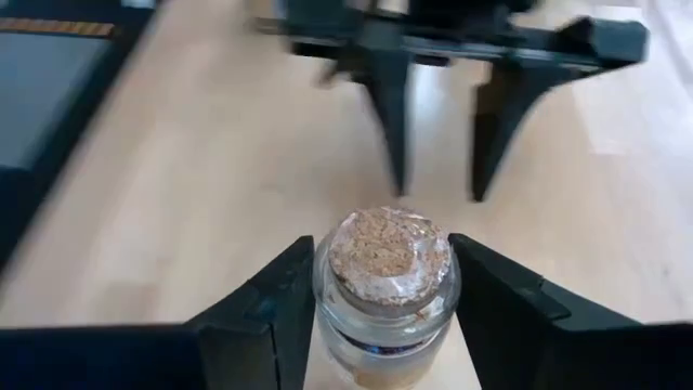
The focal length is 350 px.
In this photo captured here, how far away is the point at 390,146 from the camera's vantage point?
0.18m

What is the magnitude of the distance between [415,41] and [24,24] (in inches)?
14.21

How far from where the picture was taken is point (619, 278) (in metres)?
0.21

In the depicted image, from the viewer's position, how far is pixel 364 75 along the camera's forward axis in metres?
0.19

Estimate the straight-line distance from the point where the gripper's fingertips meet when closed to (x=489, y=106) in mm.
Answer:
127

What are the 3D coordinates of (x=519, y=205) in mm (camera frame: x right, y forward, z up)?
(114, 231, -6)

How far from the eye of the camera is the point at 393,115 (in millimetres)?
178

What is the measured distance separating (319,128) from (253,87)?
0.07 meters

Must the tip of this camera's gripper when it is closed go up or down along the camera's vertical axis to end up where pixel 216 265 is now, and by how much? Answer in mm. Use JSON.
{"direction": "down", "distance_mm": 23}

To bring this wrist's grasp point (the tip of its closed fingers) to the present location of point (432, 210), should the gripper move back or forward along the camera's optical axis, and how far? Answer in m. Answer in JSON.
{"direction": "forward", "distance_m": 0.119}

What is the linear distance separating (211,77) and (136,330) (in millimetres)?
289

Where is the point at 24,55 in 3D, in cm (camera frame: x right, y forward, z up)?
(-27.1, 29.5, 11.8)

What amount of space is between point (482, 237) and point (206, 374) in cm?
20.6

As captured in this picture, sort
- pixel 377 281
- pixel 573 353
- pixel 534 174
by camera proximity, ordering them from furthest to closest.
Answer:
pixel 534 174 > pixel 377 281 > pixel 573 353

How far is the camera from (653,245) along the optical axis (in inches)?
8.57

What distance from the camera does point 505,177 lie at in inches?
9.52

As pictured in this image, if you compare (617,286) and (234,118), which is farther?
(234,118)

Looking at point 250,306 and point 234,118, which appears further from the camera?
point 234,118

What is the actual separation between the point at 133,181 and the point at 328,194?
0.435 ft

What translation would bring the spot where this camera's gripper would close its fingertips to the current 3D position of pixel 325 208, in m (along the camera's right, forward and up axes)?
(-0.024, 0.119, 0.010)

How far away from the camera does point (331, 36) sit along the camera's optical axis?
0.16 m

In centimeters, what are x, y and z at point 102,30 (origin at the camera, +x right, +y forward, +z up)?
(-21.9, 31.3, 14.8)

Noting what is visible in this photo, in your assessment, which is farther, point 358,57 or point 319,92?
point 319,92

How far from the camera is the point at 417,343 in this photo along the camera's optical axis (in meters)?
0.09

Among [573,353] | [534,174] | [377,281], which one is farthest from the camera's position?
[534,174]

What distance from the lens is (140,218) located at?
224 millimetres

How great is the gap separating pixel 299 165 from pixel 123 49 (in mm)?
201
